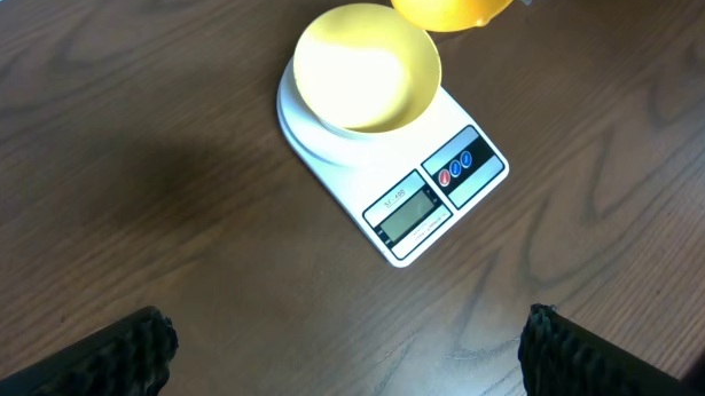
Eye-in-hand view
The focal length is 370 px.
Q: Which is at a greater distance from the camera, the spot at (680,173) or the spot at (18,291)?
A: spot at (680,173)
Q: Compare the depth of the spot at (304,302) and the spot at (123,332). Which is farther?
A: spot at (304,302)
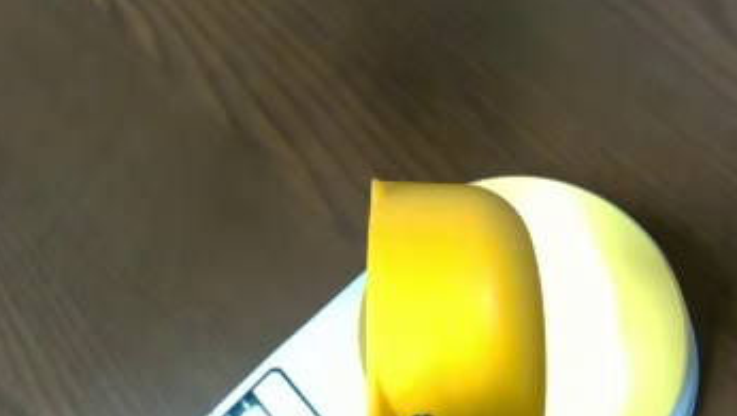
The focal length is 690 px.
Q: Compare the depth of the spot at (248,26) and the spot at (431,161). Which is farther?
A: spot at (248,26)
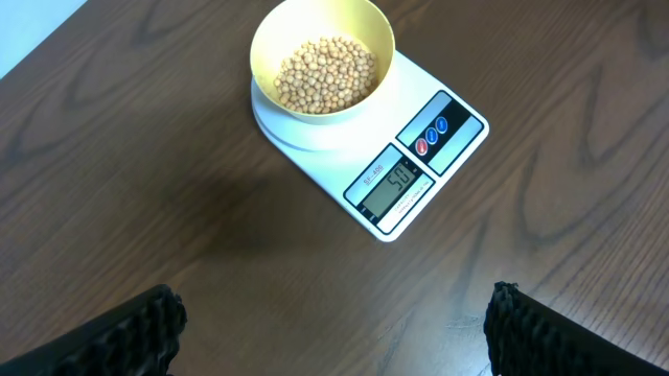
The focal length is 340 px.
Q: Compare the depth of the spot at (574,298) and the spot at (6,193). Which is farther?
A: spot at (6,193)
